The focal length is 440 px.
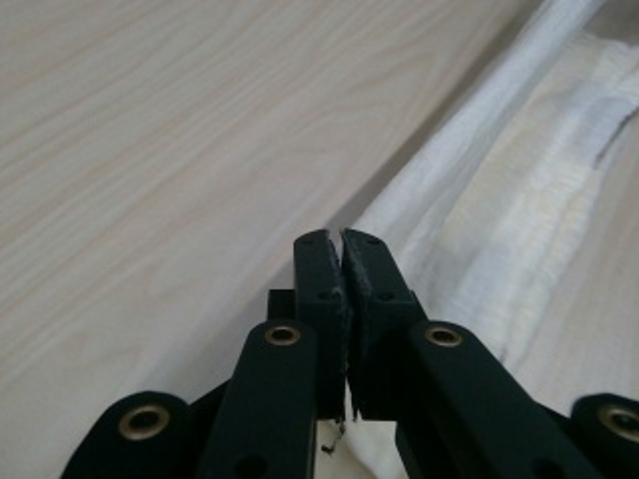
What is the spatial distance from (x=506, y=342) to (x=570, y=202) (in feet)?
0.29

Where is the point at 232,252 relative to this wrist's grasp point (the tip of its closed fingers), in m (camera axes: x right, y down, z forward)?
(-0.043, -0.002, 0.077)

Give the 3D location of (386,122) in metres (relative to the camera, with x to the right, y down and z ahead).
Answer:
(0.036, -0.064, 0.241)

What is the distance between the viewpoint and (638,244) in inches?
8.27

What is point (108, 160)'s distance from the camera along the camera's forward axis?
0.21m

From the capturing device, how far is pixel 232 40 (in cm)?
27.0

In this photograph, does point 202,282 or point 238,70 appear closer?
point 202,282

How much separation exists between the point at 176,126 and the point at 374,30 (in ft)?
0.48

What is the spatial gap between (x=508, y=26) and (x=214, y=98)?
205 mm

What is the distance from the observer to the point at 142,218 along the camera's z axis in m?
0.20

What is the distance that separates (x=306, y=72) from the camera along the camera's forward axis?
0.847 feet

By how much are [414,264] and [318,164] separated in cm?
7.1

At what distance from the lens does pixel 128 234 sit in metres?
0.19

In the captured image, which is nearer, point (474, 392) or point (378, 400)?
point (474, 392)

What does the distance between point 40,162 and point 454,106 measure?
0.22 meters

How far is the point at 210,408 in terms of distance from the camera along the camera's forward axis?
6.5cm

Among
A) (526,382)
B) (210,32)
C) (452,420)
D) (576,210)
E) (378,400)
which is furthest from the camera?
(210,32)

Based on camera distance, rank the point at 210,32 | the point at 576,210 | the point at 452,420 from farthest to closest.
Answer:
the point at 210,32, the point at 576,210, the point at 452,420

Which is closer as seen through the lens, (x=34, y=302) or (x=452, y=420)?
(x=452, y=420)

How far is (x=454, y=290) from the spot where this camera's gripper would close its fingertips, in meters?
0.10

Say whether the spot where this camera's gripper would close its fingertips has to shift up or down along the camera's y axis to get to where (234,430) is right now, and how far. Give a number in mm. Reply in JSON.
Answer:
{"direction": "down", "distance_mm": 16}

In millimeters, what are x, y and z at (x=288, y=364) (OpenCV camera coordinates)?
(-5, 19, 67)

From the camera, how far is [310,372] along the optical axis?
0.07 meters

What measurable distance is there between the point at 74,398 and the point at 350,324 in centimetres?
12.4

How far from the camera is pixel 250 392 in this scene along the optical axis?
0.198ft

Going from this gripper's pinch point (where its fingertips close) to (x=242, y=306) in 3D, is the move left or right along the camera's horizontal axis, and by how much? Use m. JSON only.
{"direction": "left", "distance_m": 0.036}

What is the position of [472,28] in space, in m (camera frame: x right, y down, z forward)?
(0.101, -0.140, 0.293)
